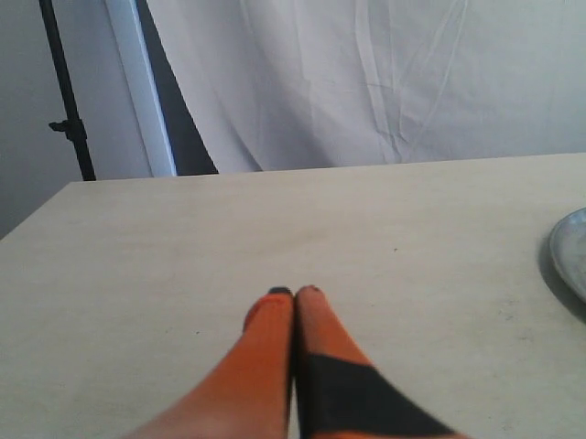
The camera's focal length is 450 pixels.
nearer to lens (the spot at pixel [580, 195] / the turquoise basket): can't see any turquoise basket
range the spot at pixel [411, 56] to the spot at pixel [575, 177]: 310 mm
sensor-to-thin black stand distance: 764 mm
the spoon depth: can't see any spoon
